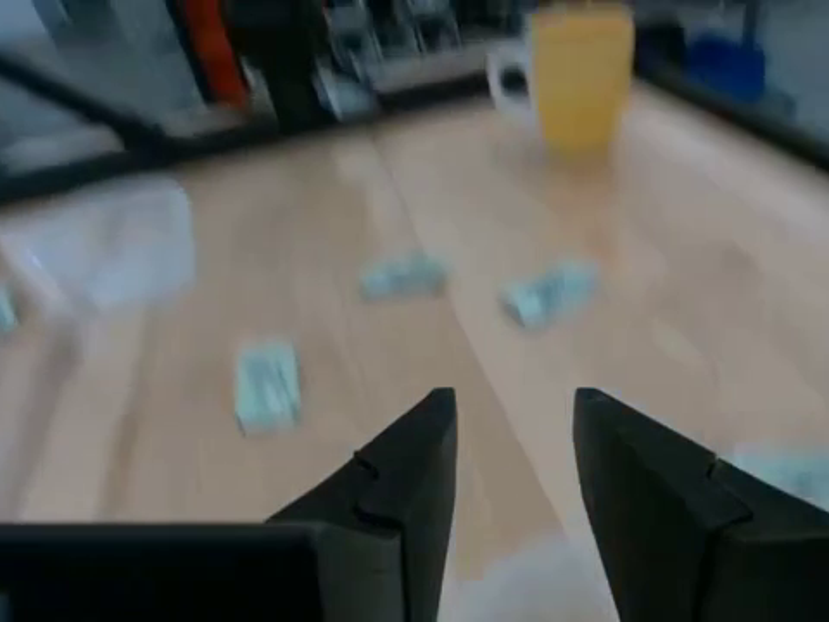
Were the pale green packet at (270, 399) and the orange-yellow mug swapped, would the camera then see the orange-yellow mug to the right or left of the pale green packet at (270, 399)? left
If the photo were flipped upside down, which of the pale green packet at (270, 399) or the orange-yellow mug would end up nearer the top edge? the pale green packet
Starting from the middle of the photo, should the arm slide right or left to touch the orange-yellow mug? right
